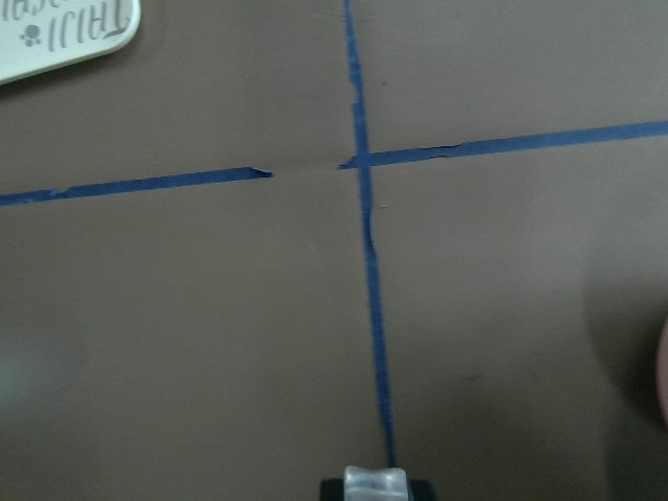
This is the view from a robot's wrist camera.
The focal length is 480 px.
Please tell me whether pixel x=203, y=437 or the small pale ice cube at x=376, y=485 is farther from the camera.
pixel x=203, y=437
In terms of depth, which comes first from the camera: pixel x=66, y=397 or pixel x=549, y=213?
pixel x=549, y=213
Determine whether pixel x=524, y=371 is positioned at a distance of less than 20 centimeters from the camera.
no
